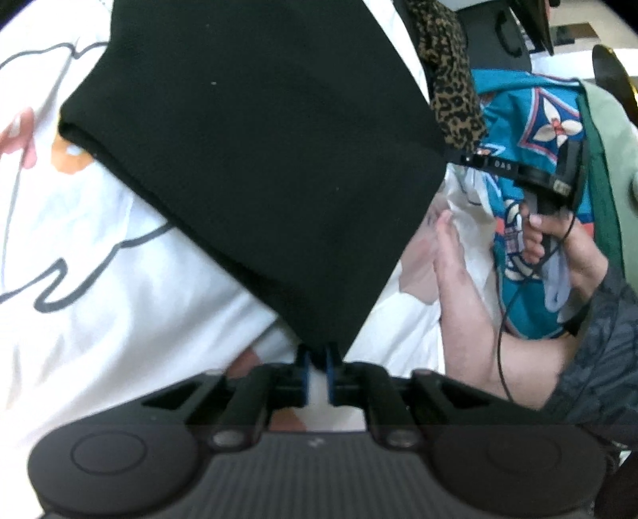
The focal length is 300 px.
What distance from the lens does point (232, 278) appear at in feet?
0.457

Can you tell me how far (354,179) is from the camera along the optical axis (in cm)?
19.9

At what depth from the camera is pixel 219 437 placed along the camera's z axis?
5.9 centimetres

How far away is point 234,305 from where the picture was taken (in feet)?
0.464

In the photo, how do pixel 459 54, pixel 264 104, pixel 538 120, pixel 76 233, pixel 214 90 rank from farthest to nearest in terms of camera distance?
1. pixel 538 120
2. pixel 459 54
3. pixel 264 104
4. pixel 214 90
5. pixel 76 233

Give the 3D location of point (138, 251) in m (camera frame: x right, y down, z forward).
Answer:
(-0.076, -0.011, 0.107)

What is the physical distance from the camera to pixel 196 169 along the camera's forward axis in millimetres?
116

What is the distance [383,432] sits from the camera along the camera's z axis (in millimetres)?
61

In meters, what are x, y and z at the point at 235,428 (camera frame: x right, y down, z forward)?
(-0.020, 0.037, 0.063)

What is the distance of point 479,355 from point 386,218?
0.181m

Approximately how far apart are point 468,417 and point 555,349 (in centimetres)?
27.3

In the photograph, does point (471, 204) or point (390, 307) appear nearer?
point (390, 307)

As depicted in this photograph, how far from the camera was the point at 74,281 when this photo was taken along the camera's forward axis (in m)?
0.087

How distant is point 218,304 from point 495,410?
122 mm

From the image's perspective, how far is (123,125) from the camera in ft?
0.296

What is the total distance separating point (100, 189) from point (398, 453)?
0.139 m

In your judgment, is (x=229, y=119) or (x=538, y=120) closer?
(x=229, y=119)

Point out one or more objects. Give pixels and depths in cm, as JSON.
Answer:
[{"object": "black garment", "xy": [255, 168], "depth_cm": 13.9}, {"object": "white printed sheet", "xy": [100, 248], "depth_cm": 9.5}, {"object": "teal patterned cloth", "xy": [534, 120], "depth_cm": 40.4}]
